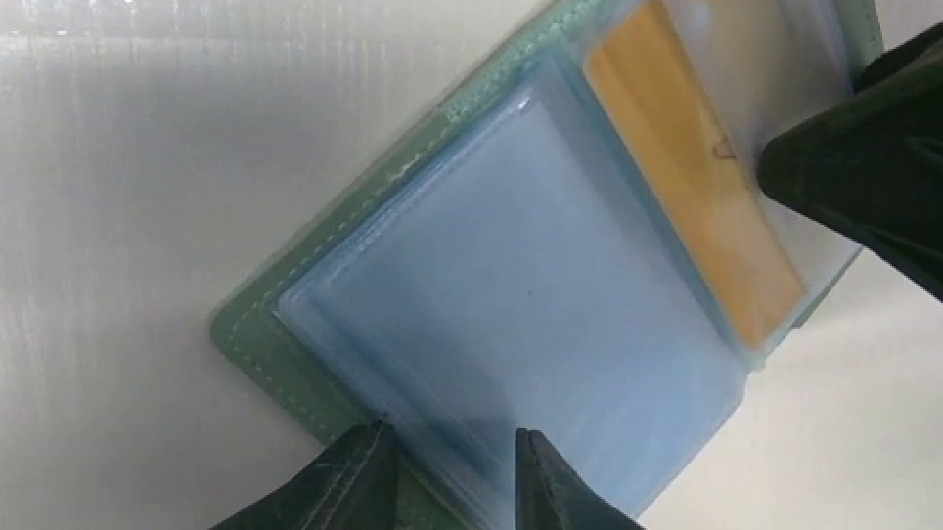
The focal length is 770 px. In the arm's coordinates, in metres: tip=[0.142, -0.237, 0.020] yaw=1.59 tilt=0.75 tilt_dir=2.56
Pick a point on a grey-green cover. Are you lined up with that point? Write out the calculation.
Grey-green cover: pixel (247, 331)
Going straight down, the gripper lands at: (420, 421)
Gap right in the image ≈ -0.033 m
Gap up in the image ≈ 0.022 m
Image right, in the arm's axes = (cos(yaw), sin(yaw)) = (cos(1.59), sin(1.59)) = (-0.019, 1.000)
Image up, in the arm's axes = (-sin(yaw), cos(yaw)) = (-1.000, -0.019)
Move = gap right × image right + gap up × image up = -0.033 × (-0.019, 1.000) + 0.022 × (-1.000, -0.019) = (-0.021, -0.033) m
Target = tip + move = (0.142, -0.237) + (-0.021, -0.033) = (0.121, -0.270) m
Length of the move = √((-0.021)² + (-0.033)²) = 0.039 m
Lined up (within 0.02 m)? 0.039 ≥ 0.02, so no
